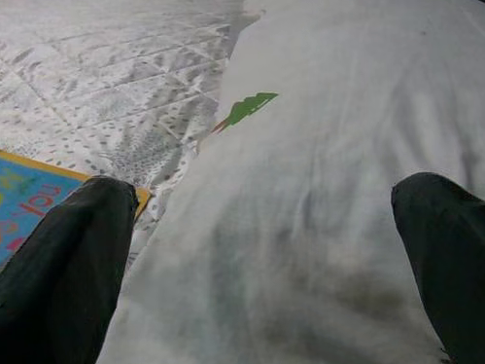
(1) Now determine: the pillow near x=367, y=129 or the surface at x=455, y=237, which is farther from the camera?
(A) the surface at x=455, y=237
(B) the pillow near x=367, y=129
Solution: (B) the pillow near x=367, y=129
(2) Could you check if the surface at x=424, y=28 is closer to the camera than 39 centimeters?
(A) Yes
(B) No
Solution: (A) Yes
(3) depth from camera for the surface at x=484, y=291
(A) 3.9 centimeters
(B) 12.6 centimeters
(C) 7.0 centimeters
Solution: (C) 7.0 centimeters
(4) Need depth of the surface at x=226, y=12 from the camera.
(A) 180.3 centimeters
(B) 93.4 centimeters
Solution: (B) 93.4 centimeters
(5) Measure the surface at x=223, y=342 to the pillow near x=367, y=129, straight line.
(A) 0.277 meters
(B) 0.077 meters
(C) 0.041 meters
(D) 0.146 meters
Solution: (D) 0.146 meters
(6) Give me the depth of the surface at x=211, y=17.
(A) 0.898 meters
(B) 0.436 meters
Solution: (A) 0.898 meters
